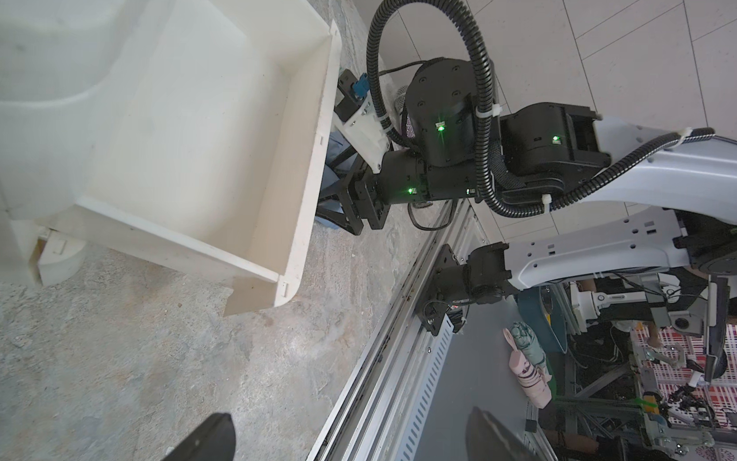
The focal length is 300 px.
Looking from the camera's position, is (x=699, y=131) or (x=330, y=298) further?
(x=330, y=298)

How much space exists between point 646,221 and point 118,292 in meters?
0.579

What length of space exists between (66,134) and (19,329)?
0.722ft

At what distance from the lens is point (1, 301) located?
18.8 centimetres

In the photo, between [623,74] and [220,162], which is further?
[623,74]

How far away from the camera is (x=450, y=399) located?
54.3cm

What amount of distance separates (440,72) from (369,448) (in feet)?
1.390

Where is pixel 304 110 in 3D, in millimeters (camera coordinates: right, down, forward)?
(-60, -101, 276)

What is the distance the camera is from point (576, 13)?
571 millimetres

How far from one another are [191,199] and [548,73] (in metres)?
0.683

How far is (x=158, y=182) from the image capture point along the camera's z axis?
217 millimetres

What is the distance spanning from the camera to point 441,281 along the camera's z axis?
1.907 feet

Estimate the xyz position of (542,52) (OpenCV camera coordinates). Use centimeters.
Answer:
(33.1, -31.5, 61.5)

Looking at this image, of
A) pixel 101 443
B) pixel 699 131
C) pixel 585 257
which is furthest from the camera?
pixel 585 257

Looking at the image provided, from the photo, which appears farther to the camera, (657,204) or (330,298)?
(330,298)

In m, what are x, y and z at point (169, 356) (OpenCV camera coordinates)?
(-0.179, 0.106, 0.249)

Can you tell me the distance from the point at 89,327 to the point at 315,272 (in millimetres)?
231

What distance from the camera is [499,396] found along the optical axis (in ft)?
2.262

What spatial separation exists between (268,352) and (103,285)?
0.530ft

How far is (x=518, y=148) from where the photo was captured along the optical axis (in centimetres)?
27.8

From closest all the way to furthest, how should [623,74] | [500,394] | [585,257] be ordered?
1. [585,257]
2. [623,74]
3. [500,394]

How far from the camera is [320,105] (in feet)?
0.845

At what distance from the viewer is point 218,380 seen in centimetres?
27.3
